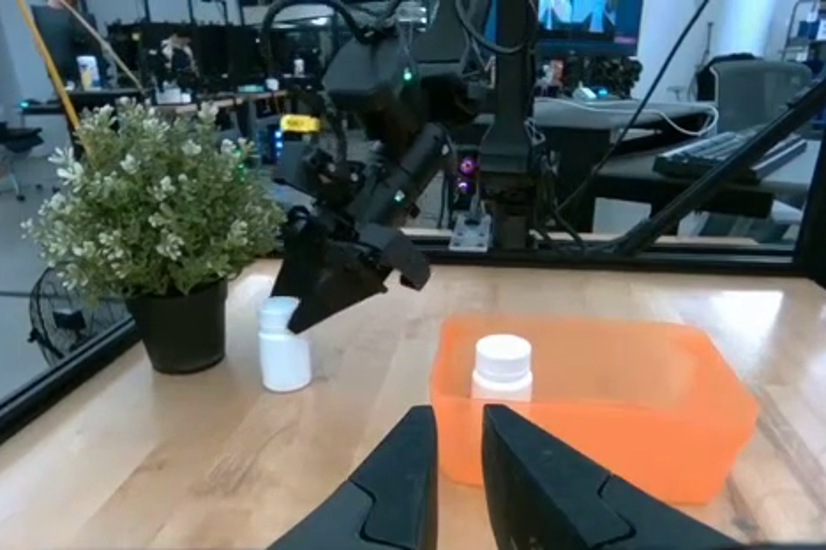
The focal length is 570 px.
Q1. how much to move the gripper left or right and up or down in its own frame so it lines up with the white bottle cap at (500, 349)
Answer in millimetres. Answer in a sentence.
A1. The in-plane displacement from the gripper axis to the white bottle cap at (500, 349) amounts to 51 mm to the right and 84 mm down.

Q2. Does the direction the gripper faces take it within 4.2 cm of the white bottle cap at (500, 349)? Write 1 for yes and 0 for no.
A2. 0

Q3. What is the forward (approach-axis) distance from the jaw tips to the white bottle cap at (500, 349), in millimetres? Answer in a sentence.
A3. The gripper's remaining advance to be level with the white bottle cap at (500, 349) is 240 mm.

